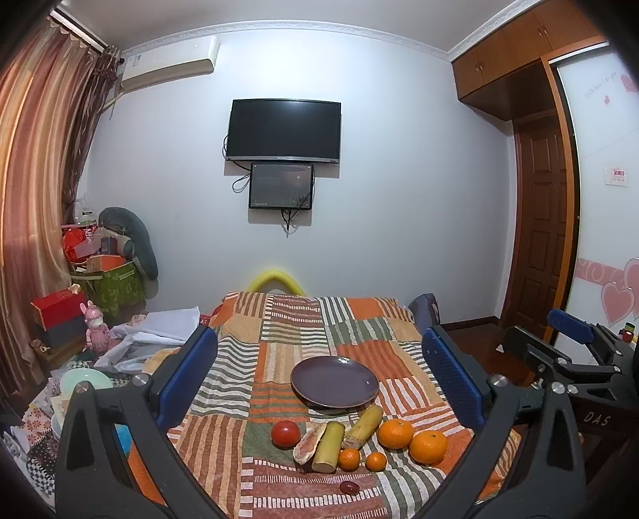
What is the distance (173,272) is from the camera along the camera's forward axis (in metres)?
1.53

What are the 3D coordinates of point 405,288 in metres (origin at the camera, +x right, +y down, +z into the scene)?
(0.646, 0.235, 1.782)

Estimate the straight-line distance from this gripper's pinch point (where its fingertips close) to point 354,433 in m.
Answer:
0.32

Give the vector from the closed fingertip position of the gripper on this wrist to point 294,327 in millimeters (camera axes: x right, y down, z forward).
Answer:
(-83, 189, 630)

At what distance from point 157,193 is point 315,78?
139.0cm

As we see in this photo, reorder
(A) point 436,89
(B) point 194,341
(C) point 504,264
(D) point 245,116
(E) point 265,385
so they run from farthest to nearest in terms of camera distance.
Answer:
1. (C) point 504,264
2. (A) point 436,89
3. (D) point 245,116
4. (E) point 265,385
5. (B) point 194,341

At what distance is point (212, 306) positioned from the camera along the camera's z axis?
5.274 feet

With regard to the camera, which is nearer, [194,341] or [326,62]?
[194,341]

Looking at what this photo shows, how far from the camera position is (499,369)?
1.27m

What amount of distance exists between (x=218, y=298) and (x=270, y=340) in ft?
3.57

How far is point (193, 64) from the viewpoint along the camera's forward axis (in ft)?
3.85

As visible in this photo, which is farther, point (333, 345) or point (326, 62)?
point (326, 62)

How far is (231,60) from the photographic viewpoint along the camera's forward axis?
4.274 ft

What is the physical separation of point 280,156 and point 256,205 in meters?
0.34

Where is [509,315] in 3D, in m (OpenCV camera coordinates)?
(1.783, 0.544, 1.768)

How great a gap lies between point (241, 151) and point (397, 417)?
5.069 feet

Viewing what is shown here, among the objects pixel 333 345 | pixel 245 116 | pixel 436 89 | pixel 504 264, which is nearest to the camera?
pixel 333 345

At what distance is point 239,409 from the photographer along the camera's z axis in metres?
0.39

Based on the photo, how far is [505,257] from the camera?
1877mm

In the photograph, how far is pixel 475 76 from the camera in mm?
1235

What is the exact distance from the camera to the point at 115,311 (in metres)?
1.08

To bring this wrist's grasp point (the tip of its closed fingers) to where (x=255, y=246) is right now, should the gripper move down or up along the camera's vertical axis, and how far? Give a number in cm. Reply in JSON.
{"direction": "up", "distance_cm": 10.8}

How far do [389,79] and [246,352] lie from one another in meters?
1.99

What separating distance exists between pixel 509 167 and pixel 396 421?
2.48 meters

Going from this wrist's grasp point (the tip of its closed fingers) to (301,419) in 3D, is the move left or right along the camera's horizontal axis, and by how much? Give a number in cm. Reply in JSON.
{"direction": "left", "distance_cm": 3.5}

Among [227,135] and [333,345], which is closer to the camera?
[333,345]

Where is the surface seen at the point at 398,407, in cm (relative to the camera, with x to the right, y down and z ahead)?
(16.5, 31.6, 42.9)
